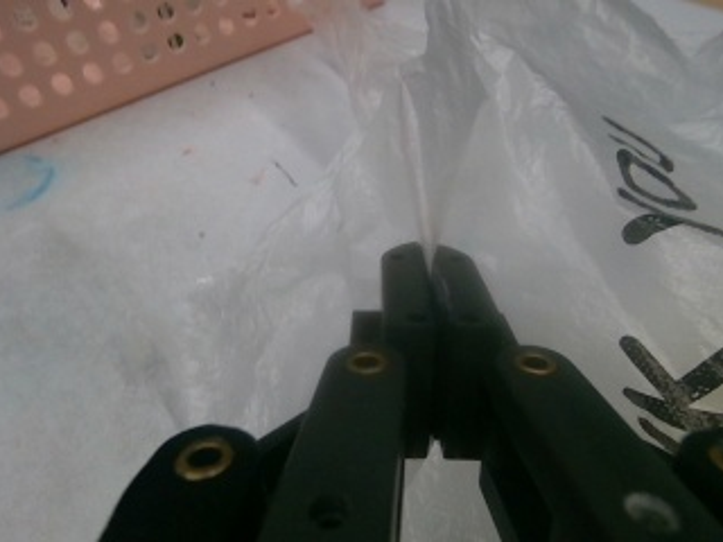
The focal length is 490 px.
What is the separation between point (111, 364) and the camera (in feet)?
0.53

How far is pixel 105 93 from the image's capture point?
0.835 feet

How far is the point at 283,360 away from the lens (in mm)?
151

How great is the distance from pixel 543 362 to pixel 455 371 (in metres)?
0.01

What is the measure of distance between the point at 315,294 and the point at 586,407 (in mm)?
116

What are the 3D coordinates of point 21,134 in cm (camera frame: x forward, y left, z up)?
(24.2, 16.3, 6.6)

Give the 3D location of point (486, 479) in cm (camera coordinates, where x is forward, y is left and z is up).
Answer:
(7.5, -1.9, -3.2)

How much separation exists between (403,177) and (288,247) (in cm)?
5.6

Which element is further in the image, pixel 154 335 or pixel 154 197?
pixel 154 197

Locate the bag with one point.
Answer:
(584, 136)

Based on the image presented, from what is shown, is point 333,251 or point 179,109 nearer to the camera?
point 333,251

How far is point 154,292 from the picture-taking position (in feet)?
0.59

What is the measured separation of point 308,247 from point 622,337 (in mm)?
108

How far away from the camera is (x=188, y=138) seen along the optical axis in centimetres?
24.1

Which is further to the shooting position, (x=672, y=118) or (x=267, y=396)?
(x=672, y=118)

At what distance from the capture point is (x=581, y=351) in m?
0.13

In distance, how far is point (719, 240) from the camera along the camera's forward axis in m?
0.16

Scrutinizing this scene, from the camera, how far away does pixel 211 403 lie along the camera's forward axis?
5.84 inches
